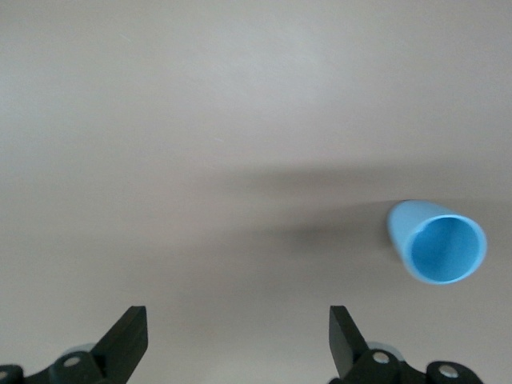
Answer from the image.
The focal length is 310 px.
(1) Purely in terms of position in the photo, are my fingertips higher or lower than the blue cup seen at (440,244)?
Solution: In the photo, the fingertips appear lower than the blue cup seen at (440,244).
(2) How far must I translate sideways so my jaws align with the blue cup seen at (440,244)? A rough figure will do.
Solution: It's 24 cm to the right.
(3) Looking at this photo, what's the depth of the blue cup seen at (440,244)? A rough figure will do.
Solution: Its depth is about 39 cm.
